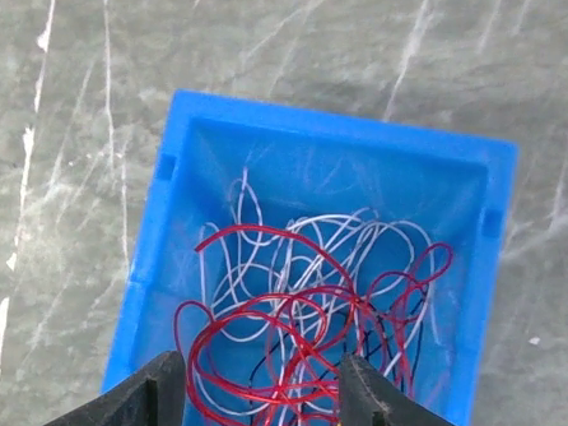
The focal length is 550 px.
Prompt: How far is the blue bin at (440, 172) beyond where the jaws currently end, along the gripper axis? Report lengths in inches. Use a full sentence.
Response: The remaining forward travel before the fingers are even with the blue bin at (440, 172) is 5 in.

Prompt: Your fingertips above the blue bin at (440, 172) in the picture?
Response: No.

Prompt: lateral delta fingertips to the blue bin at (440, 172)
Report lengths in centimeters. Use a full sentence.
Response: The lateral shift required before the jaws line up with the blue bin at (440, 172) is 8 cm right.

